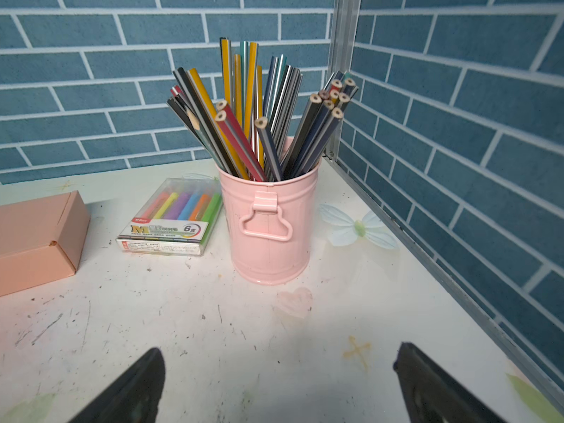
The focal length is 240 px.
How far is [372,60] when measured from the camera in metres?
0.408

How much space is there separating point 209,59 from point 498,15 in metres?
0.389

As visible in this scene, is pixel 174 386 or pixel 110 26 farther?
pixel 110 26

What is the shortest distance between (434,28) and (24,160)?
66.6cm

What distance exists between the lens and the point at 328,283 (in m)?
0.254

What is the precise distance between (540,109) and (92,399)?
16.58 inches

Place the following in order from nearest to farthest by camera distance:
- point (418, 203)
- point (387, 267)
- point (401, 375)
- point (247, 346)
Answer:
point (401, 375), point (247, 346), point (387, 267), point (418, 203)

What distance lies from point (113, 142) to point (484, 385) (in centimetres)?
60.0

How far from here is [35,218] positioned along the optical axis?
270mm

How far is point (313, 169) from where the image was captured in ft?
0.642

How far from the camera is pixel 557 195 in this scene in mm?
206

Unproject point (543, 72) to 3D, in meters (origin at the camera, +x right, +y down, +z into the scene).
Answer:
(0.215, -0.107, 0.205)

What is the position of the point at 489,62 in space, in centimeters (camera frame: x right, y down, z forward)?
(20.2, -13.5, 24.2)

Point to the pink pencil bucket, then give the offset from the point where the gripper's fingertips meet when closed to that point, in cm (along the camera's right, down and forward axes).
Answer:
(270,227), offset (-0.7, -4.1, 11.2)

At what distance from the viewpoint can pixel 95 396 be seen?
172 millimetres

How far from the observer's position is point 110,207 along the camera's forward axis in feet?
1.161

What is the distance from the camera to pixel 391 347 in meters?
0.205

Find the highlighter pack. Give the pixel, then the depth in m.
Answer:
(171, 219), 0.305 m

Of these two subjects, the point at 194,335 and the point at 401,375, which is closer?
the point at 401,375
